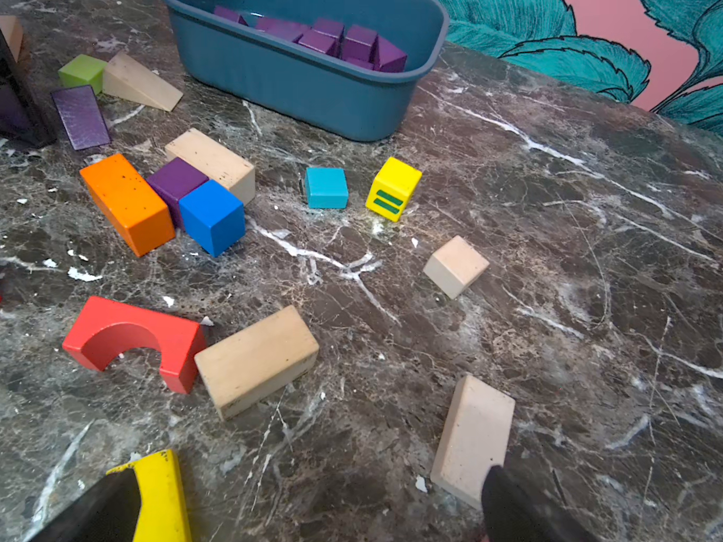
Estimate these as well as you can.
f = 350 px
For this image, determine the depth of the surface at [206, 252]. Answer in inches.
about 9.2 in
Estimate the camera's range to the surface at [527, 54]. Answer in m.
about 0.517 m
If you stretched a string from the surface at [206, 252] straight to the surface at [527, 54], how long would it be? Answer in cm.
about 49.2 cm
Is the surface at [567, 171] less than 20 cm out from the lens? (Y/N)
N
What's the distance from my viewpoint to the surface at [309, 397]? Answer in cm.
about 20.0 cm
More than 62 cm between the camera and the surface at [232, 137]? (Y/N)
N
